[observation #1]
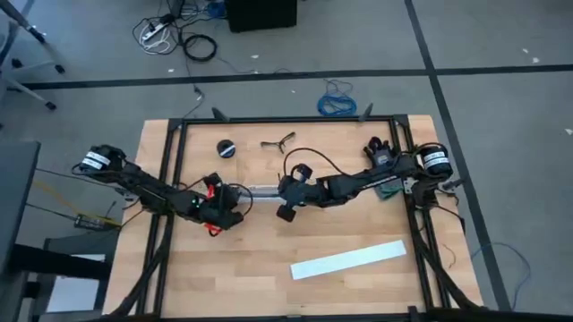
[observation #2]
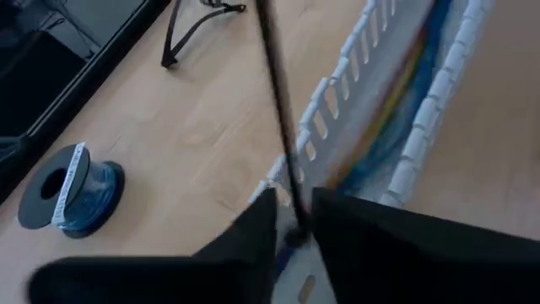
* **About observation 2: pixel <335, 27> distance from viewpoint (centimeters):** 21.4
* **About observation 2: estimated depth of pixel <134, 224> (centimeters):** 19.0
